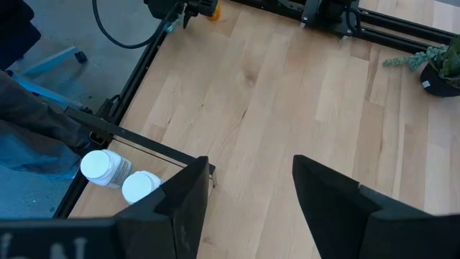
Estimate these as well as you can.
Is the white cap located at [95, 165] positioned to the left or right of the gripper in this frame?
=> left
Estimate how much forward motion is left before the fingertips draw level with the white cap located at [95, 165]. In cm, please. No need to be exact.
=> 18
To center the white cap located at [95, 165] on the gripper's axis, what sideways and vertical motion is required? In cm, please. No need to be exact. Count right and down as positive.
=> [-19, 10]
